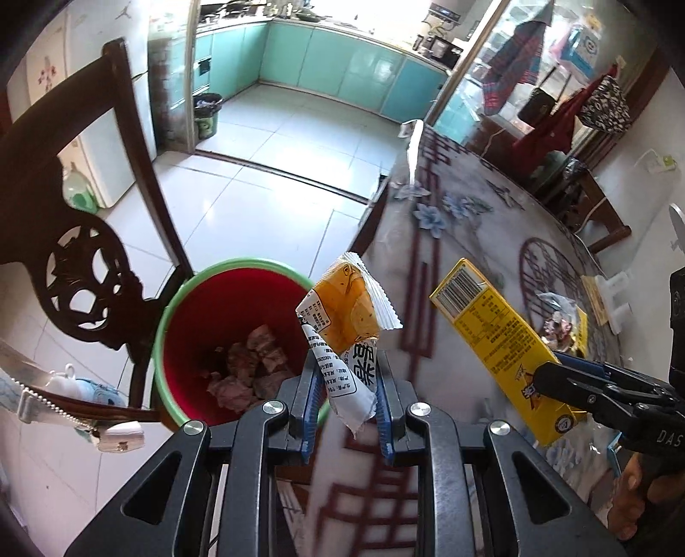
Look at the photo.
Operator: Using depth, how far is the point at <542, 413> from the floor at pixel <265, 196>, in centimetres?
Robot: approximately 140.5 centimetres
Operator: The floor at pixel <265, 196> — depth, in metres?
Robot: approximately 1.287 metres
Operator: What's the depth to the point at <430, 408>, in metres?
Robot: approximately 0.078 metres
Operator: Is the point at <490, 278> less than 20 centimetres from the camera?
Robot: no
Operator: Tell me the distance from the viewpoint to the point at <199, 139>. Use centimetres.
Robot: approximately 136.9 centimetres
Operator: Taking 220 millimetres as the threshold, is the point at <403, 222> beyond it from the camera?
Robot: yes
